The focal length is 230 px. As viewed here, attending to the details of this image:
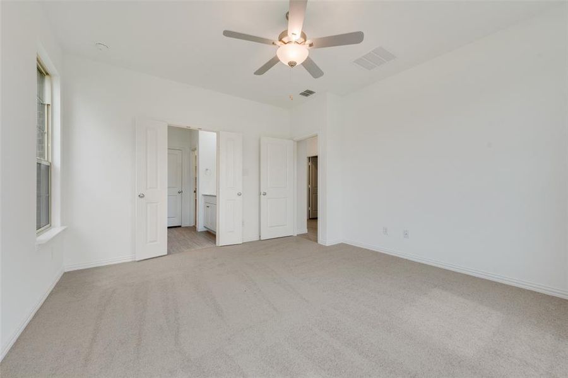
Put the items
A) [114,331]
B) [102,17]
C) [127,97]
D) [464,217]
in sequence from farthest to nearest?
[127,97]
[464,217]
[102,17]
[114,331]

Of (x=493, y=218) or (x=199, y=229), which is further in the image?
(x=199, y=229)

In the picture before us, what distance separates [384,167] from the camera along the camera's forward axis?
3.64 metres

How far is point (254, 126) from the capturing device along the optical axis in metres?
4.52

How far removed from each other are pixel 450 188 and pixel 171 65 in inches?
157

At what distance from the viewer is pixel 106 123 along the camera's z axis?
313cm

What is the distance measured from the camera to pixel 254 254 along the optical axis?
139 inches

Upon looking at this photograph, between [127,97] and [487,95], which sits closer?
[487,95]

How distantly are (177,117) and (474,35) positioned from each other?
4.01 metres

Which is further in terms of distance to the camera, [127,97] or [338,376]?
[127,97]

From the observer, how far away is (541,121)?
226 cm

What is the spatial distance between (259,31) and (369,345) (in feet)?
9.81

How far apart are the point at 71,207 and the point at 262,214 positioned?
276 cm

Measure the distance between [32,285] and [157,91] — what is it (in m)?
2.80

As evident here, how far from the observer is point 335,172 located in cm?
420

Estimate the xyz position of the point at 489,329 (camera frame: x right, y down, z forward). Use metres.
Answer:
(1.48, 1.02, 1.67)

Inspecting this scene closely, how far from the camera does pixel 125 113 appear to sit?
3260 millimetres

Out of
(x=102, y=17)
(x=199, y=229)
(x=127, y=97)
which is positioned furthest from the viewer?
(x=199, y=229)

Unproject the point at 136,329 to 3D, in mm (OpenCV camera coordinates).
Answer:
(-1055, 1005, 1652)

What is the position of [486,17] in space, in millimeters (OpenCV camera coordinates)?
(2015, -1702, 2303)

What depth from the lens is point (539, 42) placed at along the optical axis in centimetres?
227

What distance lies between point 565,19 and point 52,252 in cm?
544

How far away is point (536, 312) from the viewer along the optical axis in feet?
6.26
